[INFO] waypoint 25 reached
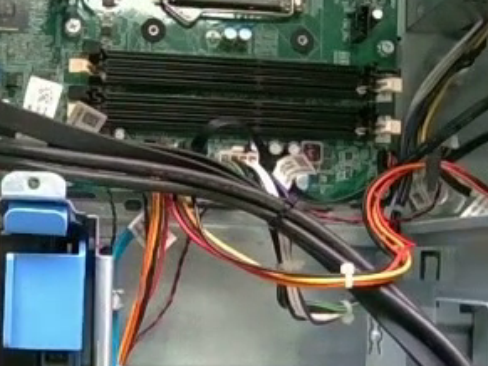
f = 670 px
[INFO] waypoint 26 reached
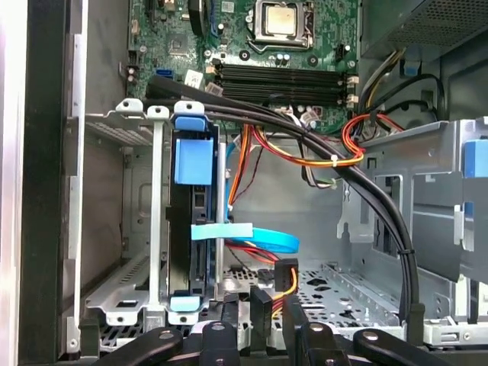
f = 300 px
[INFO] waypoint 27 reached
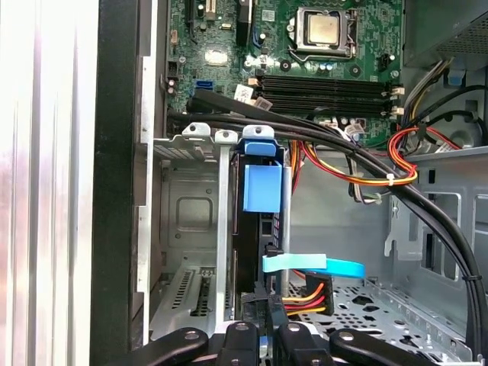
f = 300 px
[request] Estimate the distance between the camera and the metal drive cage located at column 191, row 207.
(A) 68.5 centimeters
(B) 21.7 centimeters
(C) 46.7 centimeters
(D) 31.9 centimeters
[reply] D
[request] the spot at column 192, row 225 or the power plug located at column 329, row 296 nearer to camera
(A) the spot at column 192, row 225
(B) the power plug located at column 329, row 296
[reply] B
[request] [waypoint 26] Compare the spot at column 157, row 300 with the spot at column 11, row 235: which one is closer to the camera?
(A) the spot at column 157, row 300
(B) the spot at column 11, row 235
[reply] B
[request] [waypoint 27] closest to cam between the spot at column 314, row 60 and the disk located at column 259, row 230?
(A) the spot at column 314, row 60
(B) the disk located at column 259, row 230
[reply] B
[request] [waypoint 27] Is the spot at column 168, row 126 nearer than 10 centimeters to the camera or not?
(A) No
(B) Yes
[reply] A
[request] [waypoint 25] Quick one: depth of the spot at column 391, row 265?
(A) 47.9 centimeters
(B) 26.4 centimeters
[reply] B
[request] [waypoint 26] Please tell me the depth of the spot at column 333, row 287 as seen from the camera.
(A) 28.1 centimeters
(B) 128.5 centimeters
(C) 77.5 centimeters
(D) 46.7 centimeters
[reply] A
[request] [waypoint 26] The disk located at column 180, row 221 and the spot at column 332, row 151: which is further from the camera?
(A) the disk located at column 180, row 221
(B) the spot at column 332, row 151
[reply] B
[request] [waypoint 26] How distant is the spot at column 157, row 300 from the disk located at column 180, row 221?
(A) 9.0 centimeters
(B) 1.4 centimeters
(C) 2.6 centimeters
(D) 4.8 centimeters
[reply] D
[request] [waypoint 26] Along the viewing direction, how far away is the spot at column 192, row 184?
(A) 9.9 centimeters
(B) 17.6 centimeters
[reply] B
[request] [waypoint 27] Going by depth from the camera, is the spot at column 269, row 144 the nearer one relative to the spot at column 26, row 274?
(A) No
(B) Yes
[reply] B
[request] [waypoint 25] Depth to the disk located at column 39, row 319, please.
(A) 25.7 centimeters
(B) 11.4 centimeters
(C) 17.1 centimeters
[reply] C
